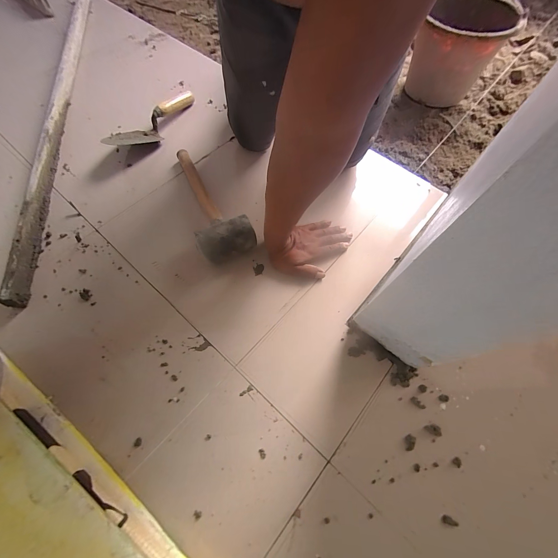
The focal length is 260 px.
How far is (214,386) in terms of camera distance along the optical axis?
41.2 cm

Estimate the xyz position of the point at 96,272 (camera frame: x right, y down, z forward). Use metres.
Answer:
(-0.346, -0.013, 0.491)

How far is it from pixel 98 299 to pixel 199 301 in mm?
179

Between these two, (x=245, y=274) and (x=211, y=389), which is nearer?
(x=211, y=389)

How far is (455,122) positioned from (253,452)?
3.101 feet

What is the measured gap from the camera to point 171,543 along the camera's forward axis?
0.320 meters

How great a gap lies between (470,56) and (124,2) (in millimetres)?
1203

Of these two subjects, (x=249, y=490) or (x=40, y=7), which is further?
(x=40, y=7)

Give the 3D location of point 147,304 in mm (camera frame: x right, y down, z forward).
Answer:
(-238, 46, 468)

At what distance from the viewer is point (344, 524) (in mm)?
347

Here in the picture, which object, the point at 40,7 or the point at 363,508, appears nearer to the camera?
the point at 363,508

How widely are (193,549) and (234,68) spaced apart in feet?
2.472

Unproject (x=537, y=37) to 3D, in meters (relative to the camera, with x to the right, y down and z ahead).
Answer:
(0.920, -0.857, 0.922)

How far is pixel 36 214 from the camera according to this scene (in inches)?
20.41

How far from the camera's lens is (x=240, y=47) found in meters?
0.462

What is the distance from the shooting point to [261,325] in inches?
18.12

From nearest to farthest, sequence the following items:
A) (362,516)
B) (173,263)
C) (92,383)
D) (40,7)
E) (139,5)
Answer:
(362,516) → (92,383) → (173,263) → (40,7) → (139,5)

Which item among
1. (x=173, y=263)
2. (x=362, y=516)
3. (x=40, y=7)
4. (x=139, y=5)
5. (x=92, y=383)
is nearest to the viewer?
(x=362, y=516)

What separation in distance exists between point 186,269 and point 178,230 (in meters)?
0.093

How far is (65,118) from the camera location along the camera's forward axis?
2.170 ft

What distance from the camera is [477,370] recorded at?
43.3cm

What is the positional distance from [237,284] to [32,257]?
0.386 meters

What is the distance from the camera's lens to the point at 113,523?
301 millimetres
